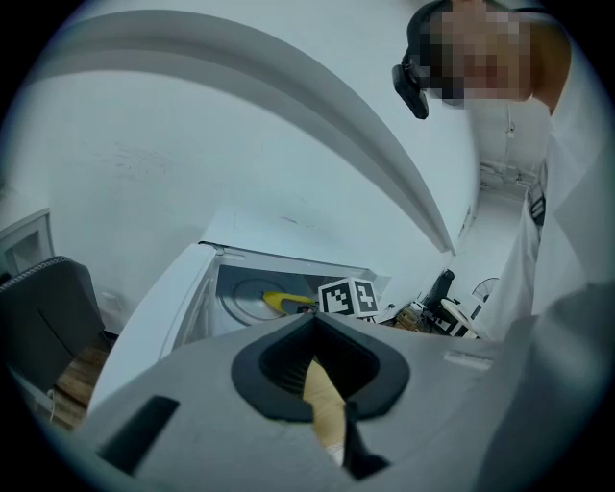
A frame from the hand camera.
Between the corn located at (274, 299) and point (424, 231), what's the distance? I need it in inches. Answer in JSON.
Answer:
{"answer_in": 60.7}
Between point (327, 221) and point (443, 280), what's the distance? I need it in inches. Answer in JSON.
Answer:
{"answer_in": 113.8}
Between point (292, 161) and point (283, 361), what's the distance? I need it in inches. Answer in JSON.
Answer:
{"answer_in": 23.1}
